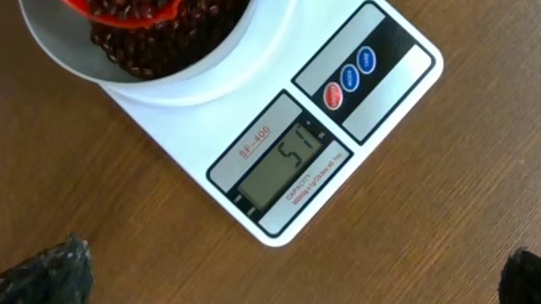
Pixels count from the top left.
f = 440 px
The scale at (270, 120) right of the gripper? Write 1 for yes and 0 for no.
0
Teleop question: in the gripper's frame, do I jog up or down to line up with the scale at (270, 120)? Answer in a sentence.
It's down.
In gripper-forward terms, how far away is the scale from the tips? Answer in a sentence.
The scale is 6.2 inches ahead.
